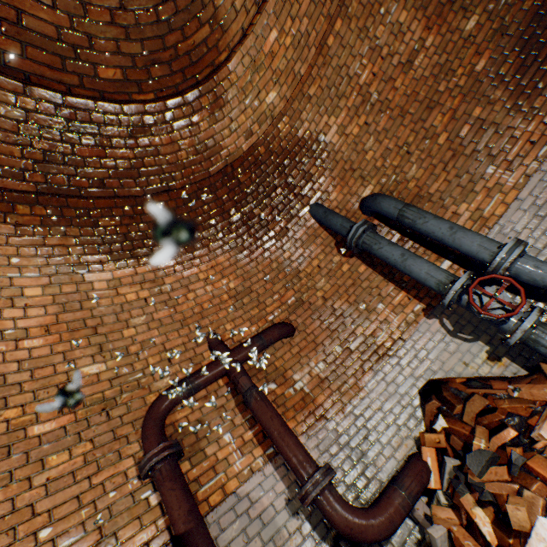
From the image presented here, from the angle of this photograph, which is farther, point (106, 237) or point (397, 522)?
point (106, 237)

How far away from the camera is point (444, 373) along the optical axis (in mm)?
3229

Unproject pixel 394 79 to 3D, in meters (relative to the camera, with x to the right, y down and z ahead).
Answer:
(1.66, -2.66, 3.76)

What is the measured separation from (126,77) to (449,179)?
13.2ft

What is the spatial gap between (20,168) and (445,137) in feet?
15.9

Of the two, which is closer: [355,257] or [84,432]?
[84,432]

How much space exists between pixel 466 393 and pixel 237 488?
243cm

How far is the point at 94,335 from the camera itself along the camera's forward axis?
2812 mm

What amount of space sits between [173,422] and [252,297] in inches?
69.0

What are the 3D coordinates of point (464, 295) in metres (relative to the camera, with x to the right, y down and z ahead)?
(1.94, 0.22, 2.78)

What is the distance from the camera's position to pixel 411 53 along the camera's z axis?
366 cm

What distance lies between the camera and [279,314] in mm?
3879

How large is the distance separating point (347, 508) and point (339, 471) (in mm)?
579

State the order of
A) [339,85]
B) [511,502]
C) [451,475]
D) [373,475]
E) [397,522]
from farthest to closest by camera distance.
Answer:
[339,85] → [373,475] → [451,475] → [397,522] → [511,502]

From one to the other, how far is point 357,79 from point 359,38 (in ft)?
1.46

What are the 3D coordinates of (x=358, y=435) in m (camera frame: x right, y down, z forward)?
(0.94, 1.78, 3.01)

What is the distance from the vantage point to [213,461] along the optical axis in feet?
8.77

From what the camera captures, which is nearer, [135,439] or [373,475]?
[135,439]

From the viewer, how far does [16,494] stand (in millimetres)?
2006

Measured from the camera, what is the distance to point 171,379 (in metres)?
3.06

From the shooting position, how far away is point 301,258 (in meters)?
4.12

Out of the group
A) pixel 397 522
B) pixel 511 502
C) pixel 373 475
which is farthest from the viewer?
pixel 373 475

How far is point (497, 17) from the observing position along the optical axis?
3.44 meters
